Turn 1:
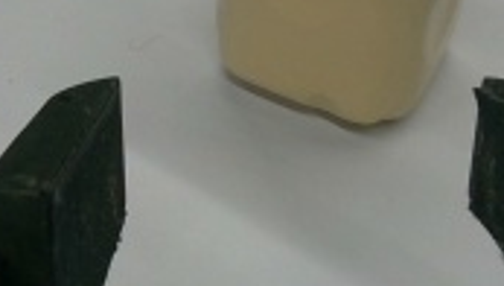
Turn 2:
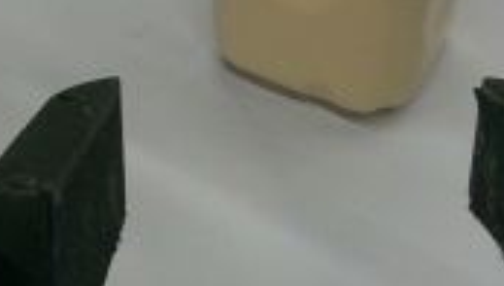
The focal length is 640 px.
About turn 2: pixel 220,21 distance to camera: 23.3 centimetres
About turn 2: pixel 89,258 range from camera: 8.0 centimetres
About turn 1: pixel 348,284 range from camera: 19.4 centimetres
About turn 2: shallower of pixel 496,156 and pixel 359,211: pixel 496,156
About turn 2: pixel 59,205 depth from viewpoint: 6.8 centimetres
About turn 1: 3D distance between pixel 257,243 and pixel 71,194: 13.4 centimetres
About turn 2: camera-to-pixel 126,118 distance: 23.3 centimetres
